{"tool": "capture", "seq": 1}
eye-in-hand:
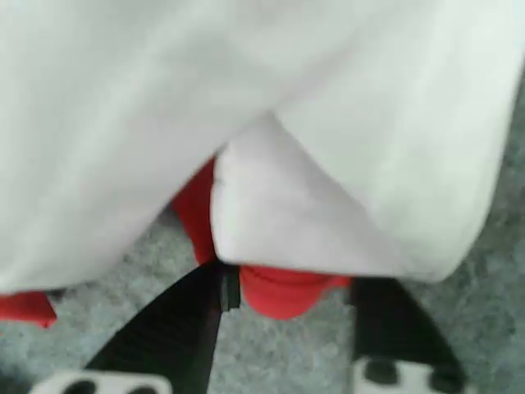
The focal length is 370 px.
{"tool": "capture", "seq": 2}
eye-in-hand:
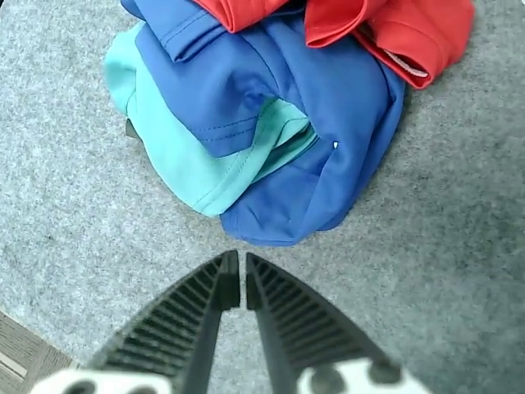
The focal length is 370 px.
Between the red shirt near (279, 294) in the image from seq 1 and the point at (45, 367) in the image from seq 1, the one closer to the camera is the red shirt near (279, 294) in the image from seq 1.
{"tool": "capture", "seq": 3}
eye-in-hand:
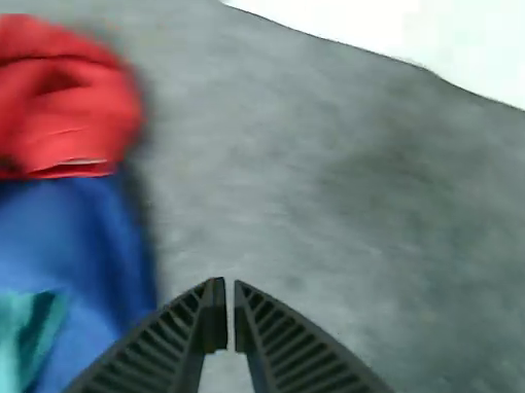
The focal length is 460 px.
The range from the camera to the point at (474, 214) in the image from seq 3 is 250 mm.
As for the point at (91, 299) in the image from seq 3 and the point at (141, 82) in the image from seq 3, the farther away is the point at (141, 82) in the image from seq 3.
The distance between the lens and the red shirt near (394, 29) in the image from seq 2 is 213 mm.
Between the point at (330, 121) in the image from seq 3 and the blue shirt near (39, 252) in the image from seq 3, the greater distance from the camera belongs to the point at (330, 121) in the image from seq 3.
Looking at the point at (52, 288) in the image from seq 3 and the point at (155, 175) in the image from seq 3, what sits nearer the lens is the point at (52, 288) in the image from seq 3.
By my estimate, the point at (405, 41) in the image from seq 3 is 280 mm from the camera.
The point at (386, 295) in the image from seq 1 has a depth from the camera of 107 mm.
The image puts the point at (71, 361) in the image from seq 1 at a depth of 148 mm.
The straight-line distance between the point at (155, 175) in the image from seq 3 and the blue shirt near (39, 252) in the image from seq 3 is 96 mm.
